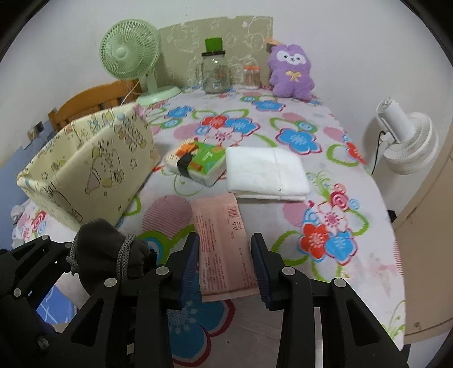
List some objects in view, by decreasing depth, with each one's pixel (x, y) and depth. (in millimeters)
glass jar: [212, 73], 422 mm
purple plush toy: [290, 66], 376 mm
folded white cloth: [278, 173], 176 mm

